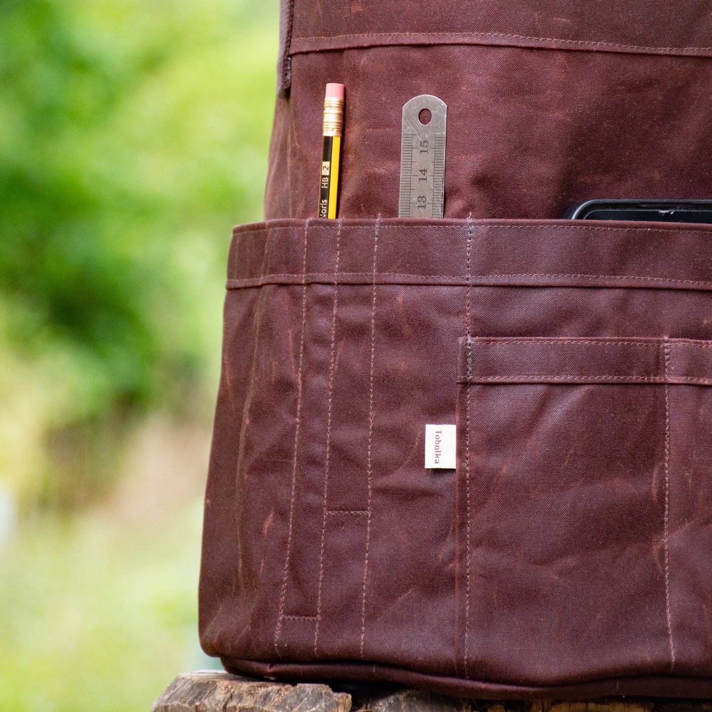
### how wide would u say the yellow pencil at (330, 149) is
0.7 cm

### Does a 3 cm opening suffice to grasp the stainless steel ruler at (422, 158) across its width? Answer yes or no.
Yes

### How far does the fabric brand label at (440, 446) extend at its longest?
1.5 cm

